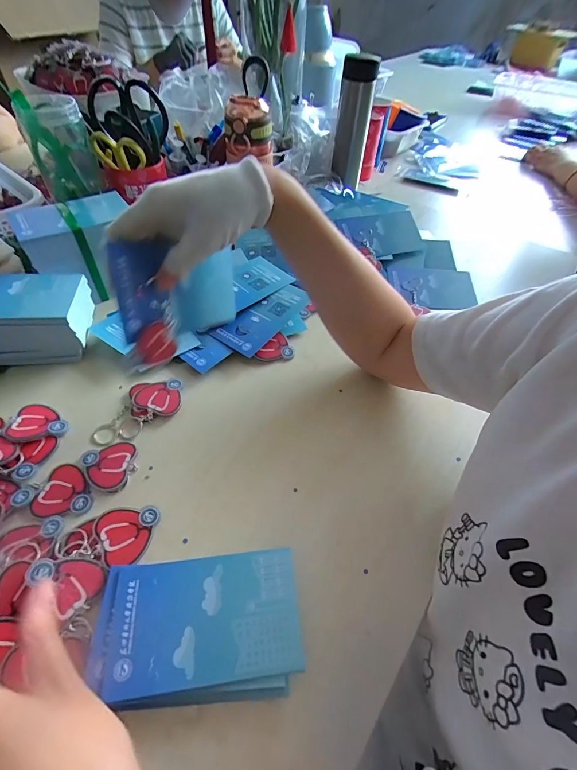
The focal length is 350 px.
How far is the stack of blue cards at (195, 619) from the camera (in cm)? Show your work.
Opposite edges: (88, 652), (302, 629)
Actual size ≈ 16.1 cm
Apparent size = √((302 − 88)² + (652 − 629)²) = 215 px
Distance from the camera = focal length × actual size / apparent size = 350 × 16.1 / 215 = 26.2 cm
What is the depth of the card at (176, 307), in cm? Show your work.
Opposite edges: (114, 294), (234, 294)
Actual size ≈ 11.2 cm
Apparent size = 234 − 114 = 120 px
Distance from the camera = focal length × actual size / apparent size = 350 × 11.2 / 120 = 32.7 cm
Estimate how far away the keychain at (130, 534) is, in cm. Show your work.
Opposite edges: (95, 522), (158, 521)
Actual size ≈ 5.4 cm
Apparent size = √((158 − 95)² + (522 − 521)²) = 63 px
Distance from the camera = focal length × actual size / apparent size = 350 × 5.4 / 63 = 30.0 cm
